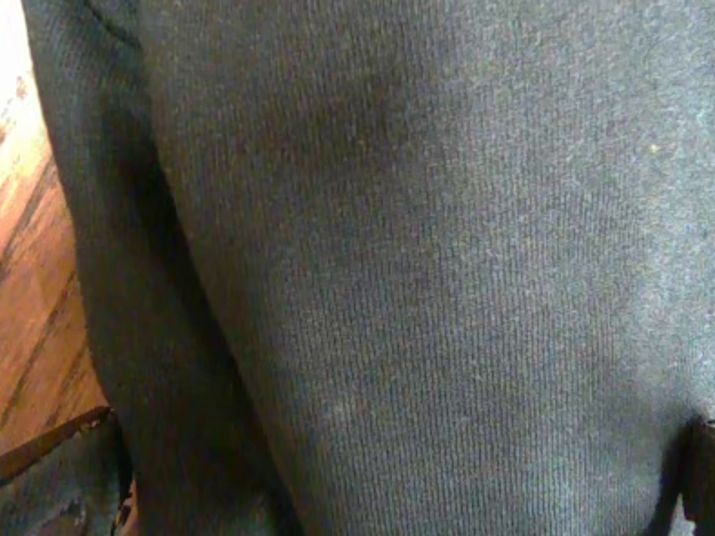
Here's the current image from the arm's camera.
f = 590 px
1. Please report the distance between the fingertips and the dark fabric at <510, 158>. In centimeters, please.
5.2 cm
